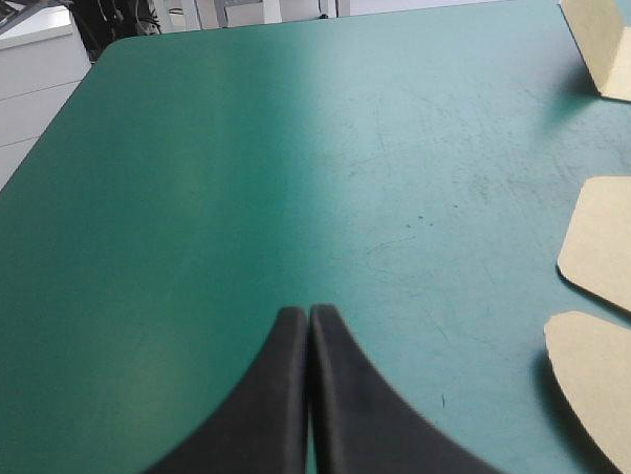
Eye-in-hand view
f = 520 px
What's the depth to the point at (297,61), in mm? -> 579 millimeters
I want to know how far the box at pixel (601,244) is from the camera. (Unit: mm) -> 339 millimeters
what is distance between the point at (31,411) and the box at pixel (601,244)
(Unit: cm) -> 35.0 centimeters
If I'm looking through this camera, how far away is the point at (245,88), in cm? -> 53.9 centimeters
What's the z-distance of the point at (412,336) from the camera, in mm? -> 300 millimeters
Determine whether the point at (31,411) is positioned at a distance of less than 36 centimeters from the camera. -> yes
